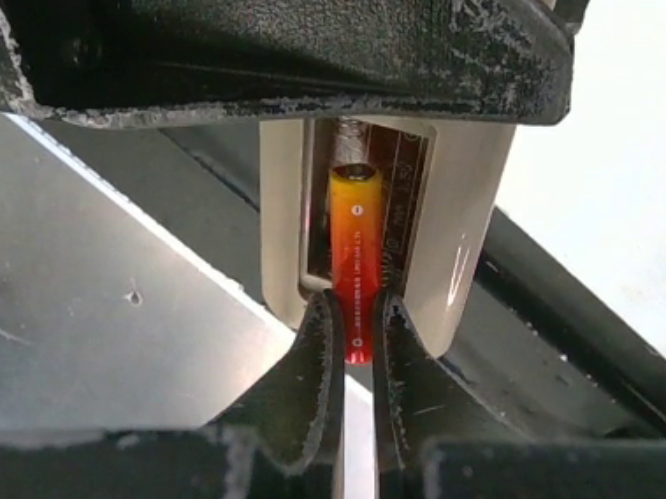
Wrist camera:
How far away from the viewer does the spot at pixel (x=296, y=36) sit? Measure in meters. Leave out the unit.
0.100
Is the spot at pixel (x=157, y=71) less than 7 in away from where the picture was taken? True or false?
True.
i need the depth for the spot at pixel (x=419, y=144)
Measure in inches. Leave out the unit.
5.1
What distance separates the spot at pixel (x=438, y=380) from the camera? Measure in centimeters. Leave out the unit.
9.3
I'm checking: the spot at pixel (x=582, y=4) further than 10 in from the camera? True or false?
False.
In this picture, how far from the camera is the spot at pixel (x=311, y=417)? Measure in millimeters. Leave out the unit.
82
